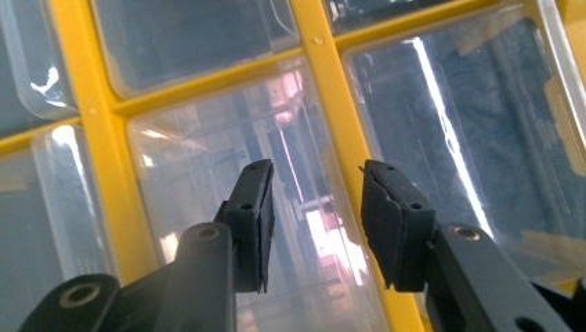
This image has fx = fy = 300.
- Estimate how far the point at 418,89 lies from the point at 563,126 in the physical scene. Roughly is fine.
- Approximately 2 inches.
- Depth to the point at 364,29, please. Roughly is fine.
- 5 inches, roughly.
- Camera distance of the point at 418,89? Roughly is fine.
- Somewhere near 5 inches.
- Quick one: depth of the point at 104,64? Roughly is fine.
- It's 5 inches away.
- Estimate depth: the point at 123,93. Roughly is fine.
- Around 5 inches.
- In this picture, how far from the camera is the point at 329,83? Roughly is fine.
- I'd say 5 inches.
